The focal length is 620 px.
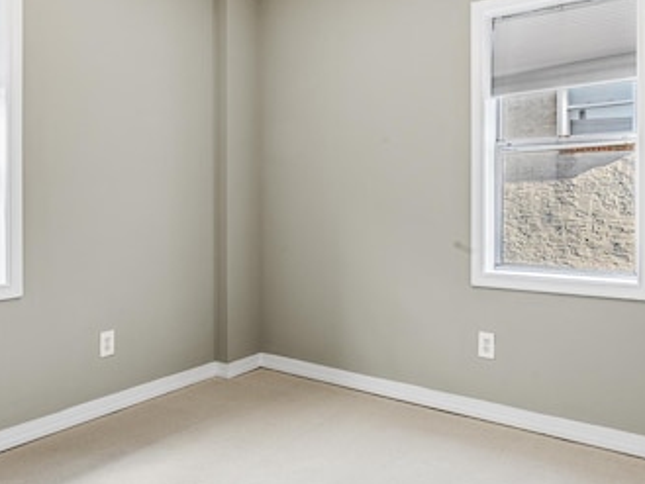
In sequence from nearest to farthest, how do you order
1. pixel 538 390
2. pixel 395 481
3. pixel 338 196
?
pixel 395 481 < pixel 538 390 < pixel 338 196

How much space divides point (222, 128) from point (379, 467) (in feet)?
7.21

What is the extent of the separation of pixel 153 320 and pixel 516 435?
79.7 inches

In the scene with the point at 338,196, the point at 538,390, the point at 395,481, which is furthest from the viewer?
the point at 338,196

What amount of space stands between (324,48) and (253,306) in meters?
1.73

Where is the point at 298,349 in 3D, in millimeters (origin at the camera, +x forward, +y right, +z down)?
(3994, -150, 676)

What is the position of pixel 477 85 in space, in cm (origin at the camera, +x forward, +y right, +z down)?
(315, 80, -82)

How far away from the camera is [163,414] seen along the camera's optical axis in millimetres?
3329

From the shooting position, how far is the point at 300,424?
3.20m

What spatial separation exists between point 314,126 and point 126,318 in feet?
5.17

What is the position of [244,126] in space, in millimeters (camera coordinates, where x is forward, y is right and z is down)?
(3968, -511, -759)

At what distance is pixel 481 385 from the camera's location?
325 centimetres

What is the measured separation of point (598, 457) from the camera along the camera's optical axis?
110 inches

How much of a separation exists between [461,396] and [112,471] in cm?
175

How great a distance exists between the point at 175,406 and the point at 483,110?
7.49ft

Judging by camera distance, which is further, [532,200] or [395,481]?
[532,200]

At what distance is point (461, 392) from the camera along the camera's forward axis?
10.9 ft

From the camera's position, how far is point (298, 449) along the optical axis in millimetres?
2900

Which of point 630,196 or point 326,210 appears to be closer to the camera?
point 630,196

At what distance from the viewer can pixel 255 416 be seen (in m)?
3.29

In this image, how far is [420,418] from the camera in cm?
328

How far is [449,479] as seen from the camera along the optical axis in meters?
2.62
